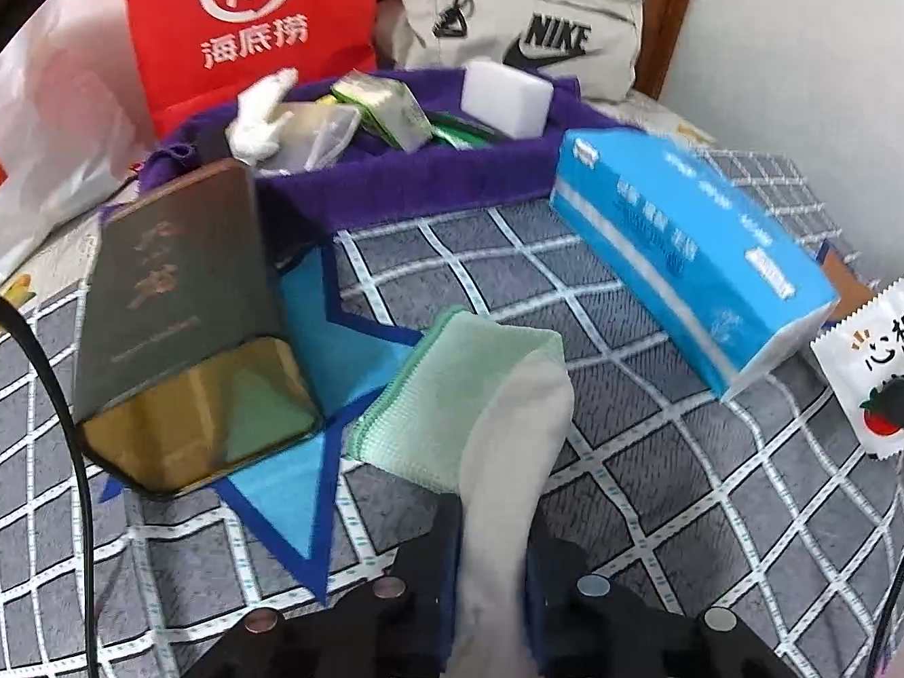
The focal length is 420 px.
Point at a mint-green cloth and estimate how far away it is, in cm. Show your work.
Position in the image: (412, 433)
Edges: (396, 474), (510, 326)
Apparent size = sqrt((510 - 396)^2 + (474 - 326)^2) = 187 px
Physical size: about 6.4 cm
Depth = focal length * physical size / apparent size = 420 * 6.4 / 187 = 14.4 cm
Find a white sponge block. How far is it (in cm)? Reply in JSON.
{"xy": [507, 99], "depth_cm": 26.3}
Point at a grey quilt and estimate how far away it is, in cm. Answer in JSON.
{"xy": [752, 503], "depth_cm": 14.9}
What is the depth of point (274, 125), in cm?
19.3
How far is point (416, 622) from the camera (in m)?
0.072
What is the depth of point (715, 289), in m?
0.151
